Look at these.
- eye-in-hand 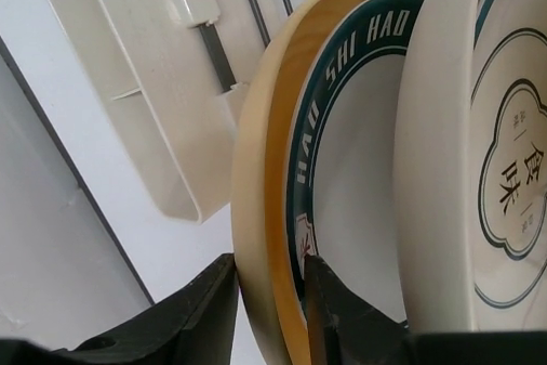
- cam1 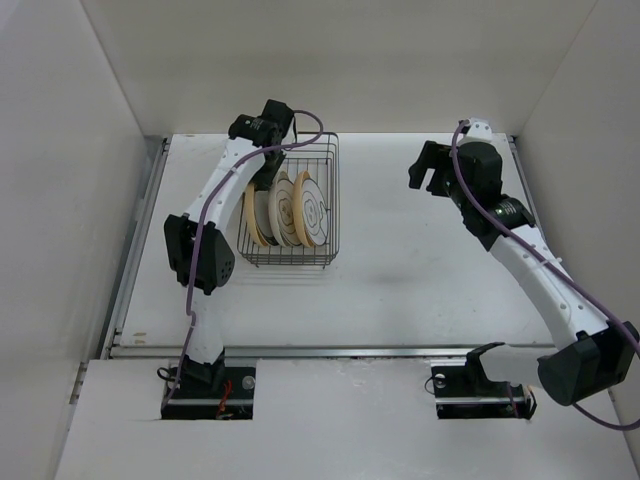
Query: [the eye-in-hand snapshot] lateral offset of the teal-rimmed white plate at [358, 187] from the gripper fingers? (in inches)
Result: 1.5 right
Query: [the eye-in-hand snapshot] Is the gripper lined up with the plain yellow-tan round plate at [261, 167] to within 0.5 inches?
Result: No
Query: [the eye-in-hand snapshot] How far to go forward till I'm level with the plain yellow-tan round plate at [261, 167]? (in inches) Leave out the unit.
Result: 0.7
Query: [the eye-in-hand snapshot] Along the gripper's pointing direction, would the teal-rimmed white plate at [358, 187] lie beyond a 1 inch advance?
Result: Yes
